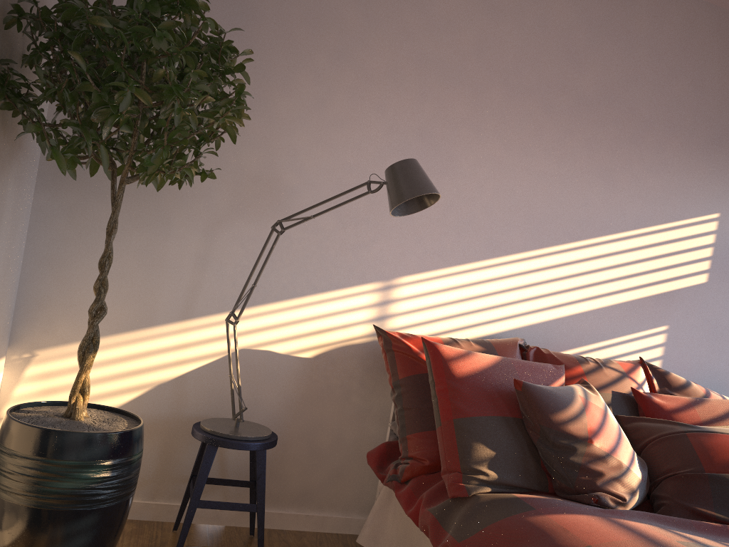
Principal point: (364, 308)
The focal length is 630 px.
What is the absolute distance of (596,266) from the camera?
126 inches

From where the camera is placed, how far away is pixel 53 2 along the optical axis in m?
2.30

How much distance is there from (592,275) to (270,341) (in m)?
1.65

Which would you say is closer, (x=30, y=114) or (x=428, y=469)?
(x=30, y=114)

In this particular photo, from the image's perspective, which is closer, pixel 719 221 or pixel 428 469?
pixel 428 469

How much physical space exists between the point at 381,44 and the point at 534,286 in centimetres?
135

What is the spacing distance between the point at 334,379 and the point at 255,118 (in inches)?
46.9

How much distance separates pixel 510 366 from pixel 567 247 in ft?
3.04

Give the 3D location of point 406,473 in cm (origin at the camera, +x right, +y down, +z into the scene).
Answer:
(16, 64, 243)

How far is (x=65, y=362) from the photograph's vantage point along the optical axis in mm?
2550

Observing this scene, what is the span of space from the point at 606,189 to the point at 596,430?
1.42 meters

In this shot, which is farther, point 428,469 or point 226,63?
point 428,469

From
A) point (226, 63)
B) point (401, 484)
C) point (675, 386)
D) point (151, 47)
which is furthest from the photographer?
point (675, 386)

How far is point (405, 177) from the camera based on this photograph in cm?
221

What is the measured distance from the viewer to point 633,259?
3.25 m

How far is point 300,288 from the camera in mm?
2791

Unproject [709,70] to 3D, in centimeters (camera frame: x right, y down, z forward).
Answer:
(181, -125, 331)

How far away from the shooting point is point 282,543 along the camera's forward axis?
2.67 m

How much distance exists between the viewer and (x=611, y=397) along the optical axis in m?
2.78

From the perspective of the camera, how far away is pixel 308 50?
8.97 feet

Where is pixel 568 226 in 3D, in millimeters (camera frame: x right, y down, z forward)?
(1015, -408, 3137)

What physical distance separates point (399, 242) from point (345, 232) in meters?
0.26

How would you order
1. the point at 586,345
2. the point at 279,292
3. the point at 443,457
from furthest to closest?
the point at 586,345
the point at 279,292
the point at 443,457
